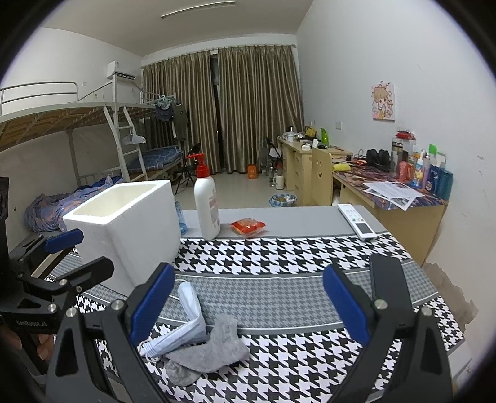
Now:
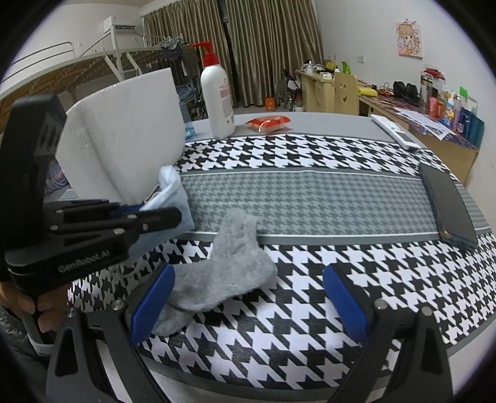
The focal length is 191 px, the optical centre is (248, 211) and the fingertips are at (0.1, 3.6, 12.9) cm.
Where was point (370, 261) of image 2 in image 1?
[310, 343]
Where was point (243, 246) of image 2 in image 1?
[229, 338]
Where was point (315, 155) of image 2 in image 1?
[282, 261]
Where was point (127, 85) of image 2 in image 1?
[140, 205]
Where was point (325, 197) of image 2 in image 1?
[284, 300]
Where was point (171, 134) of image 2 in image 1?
[170, 238]
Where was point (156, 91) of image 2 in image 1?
[160, 206]
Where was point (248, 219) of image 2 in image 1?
[231, 322]
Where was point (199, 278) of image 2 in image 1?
[203, 354]
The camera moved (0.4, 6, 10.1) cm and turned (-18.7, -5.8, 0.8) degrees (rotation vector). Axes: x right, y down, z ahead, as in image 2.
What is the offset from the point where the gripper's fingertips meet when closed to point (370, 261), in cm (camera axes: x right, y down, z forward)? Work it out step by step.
Same point in image 1: (310, 343)
Lens distortion: large, but it mostly cancels out here
Without the rotation = (310, 343) rotated by (18.7, 5.8, -0.8) degrees = (322, 268)
Parallax in x = 322 − 370 = -48 px
Pixels from centre = 322 − 248 = 74 px
Depth = (focal length × move right − pixels from centre × move ahead) / parallax = (191 × 0.4 − 74 × 10.1) / (-48) = (76.4 − 747.4) / (-48) = -671 / (-48) = 14.0 cm
Right of the camera ≈ 10.9 cm
Down from the camera ≈ 4.5 cm
Offset = (right, down, depth) − fingertips = (10.9, 4.5, 14.0) − (0.1, 3.6, 12.9) = (10.8, 0.9, 1.1) cm
Would closing now pinch that exact spot? no
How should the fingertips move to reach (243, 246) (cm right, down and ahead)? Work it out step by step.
Same point in image 1: (229, 338)
Lens distortion: too large to triangulate
Depth by eye ≈ 13.5 cm
Right of the camera = (x − centre x) × depth / focal length = (243 − 248) × 13.5 / 191 = -0.4 cm
Down from the camera = (y − centre y) × depth / focal length = (246 − 211) × 13.5 / 191 = 2.5 cm
Offset = (right, down, depth) − fingertips = (-0.4, 2.5, 13.5) − (0.1, 3.6, 12.9) = (-0.5, -1.1, 0.6) cm
Would closing now pinch that exact spot? maybe
